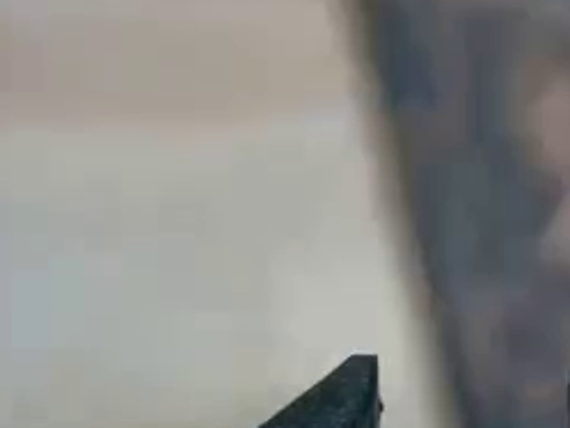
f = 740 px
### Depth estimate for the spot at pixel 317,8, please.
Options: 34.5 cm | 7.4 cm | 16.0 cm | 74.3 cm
16.0 cm

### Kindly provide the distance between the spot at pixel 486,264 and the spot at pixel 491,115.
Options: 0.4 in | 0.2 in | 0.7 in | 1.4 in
1.4 in

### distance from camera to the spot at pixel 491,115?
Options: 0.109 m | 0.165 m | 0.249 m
0.165 m

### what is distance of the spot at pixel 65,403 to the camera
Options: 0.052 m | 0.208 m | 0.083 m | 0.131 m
0.131 m

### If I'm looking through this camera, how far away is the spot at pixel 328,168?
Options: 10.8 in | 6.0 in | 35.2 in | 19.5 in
6.0 in

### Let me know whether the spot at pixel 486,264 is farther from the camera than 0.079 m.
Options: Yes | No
Yes

